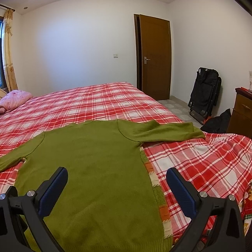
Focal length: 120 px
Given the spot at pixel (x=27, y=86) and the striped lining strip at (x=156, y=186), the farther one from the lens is the spot at pixel (x=27, y=86).
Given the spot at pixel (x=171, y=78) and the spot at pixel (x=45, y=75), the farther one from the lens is the spot at pixel (x=171, y=78).
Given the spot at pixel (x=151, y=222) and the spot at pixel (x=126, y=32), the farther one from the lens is the spot at pixel (x=126, y=32).
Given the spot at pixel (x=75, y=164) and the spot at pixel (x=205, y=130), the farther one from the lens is the spot at pixel (x=205, y=130).
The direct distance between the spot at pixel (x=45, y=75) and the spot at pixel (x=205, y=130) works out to two hundred eighty-eight centimetres.
